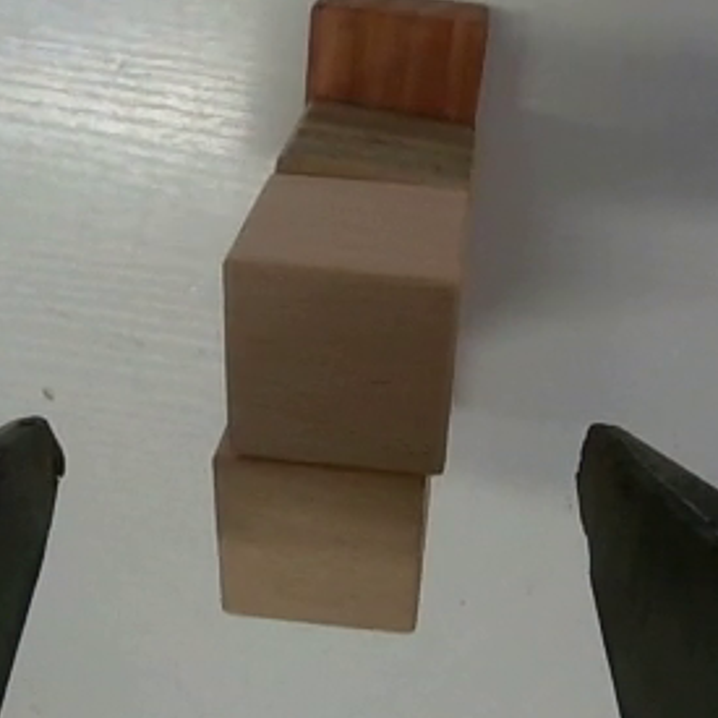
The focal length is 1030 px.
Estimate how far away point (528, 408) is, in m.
0.219
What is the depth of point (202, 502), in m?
0.245
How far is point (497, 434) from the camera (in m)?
0.223
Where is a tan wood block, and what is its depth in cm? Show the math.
Position in the image: (319, 541)
Edge pixels: (218, 526), (420, 549)
Size in the image = √((420 − 218)² + (549 − 526)²) = 203 px
Real size ≈ 2.9 cm
Depth = focal length × real size / size in the image = 1030 × 2.9 / 203 = 14.7 cm
